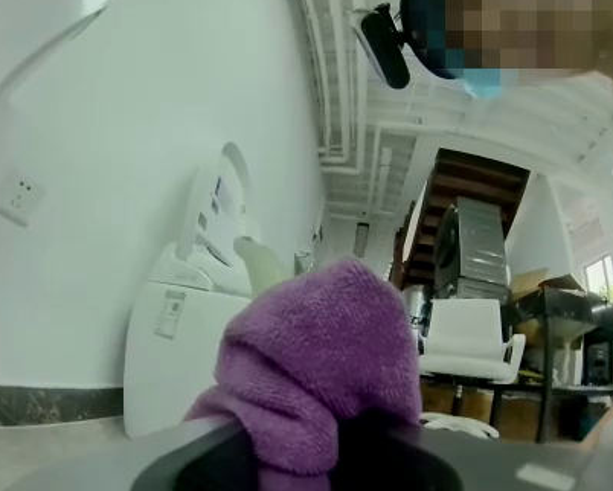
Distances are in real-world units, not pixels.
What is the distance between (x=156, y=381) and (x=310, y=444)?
49.0cm

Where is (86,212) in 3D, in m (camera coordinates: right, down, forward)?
(-0.493, -0.102, 0.401)

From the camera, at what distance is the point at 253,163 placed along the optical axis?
1230 millimetres

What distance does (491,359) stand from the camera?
39.70 inches

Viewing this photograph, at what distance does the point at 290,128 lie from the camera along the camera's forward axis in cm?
173.0

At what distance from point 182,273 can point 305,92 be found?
2145 millimetres

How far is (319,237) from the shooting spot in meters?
3.389

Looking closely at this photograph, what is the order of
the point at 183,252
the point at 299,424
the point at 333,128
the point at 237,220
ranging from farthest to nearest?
the point at 333,128, the point at 237,220, the point at 183,252, the point at 299,424

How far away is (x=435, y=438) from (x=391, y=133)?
9.017 feet

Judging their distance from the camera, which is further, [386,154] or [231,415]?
[386,154]

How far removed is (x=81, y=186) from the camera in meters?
0.386

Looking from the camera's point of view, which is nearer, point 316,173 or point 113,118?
point 113,118

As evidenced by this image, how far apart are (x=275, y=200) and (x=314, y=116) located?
1388mm

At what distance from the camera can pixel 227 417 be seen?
0.235 ft

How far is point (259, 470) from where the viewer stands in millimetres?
65

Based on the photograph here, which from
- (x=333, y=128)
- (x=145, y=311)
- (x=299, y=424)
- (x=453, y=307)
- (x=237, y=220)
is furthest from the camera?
(x=333, y=128)

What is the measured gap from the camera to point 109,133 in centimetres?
44.0

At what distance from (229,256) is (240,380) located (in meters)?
0.787

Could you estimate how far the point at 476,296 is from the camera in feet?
5.329

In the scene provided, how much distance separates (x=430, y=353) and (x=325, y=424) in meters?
1.504

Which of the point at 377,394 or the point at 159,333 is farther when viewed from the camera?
the point at 159,333

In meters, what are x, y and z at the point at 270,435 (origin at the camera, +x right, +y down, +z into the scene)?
(-0.012, 0.069, 0.065)

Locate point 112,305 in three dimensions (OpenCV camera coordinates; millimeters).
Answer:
(-504, 135, 464)
